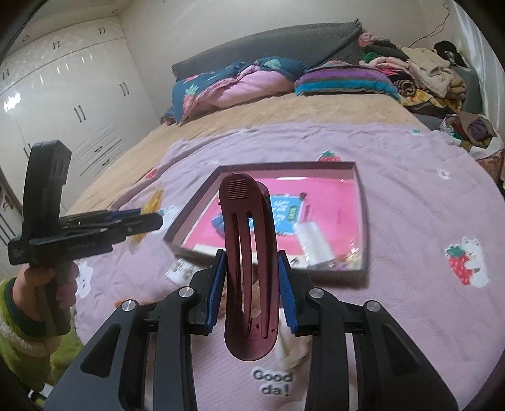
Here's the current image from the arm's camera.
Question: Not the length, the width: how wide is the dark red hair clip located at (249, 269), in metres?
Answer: 0.029 meters.

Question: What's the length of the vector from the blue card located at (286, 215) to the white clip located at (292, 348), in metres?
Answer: 0.210 meters.

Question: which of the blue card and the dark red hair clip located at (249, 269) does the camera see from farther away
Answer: The blue card.

